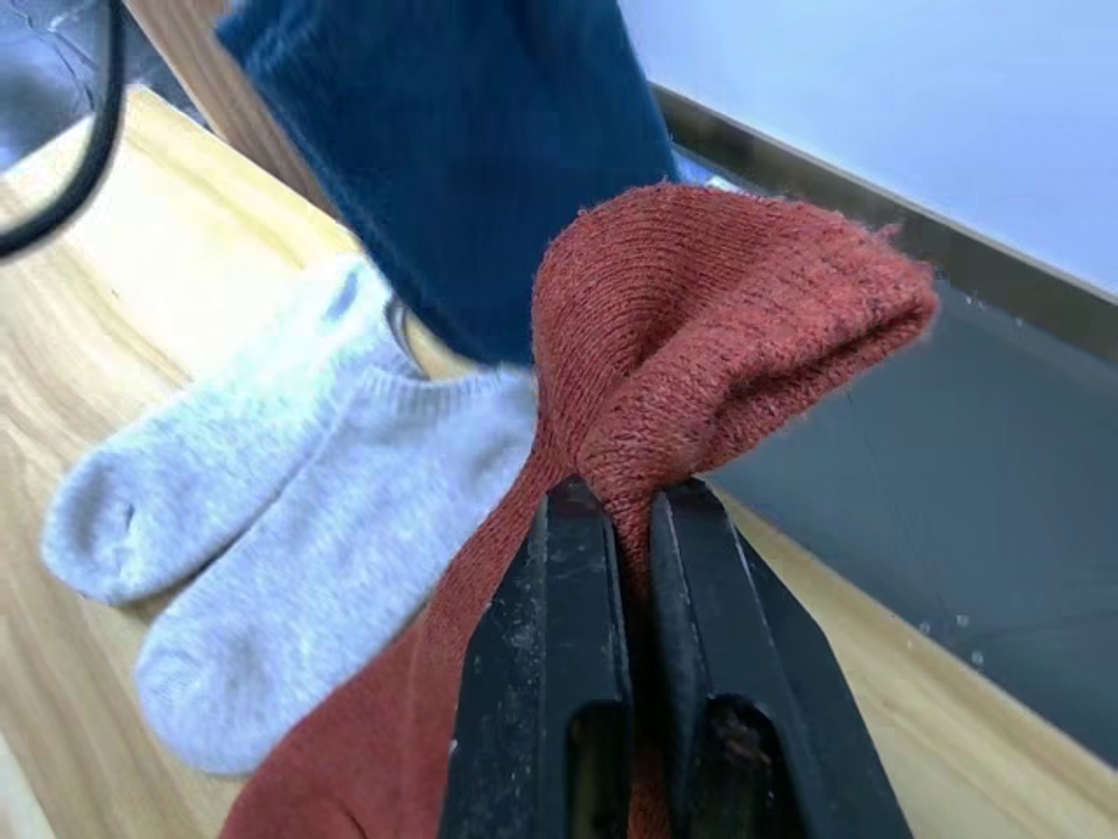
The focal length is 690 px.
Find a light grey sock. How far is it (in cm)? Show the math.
Position in the image: (177, 485)
Opposite edges: (61, 579), (381, 314)
Size in pixels = √((381 - 61)² + (579 - 314)²) = 415 px
Physical size ≈ 15.9 cm
Distance from the camera = focal length · physical size / size in pixels = 690 · 15.9 / 415 = 26.4 cm
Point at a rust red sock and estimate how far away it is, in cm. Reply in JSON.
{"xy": [701, 315], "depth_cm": 9.3}
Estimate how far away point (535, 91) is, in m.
0.180
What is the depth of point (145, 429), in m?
0.290
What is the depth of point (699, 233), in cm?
9.9
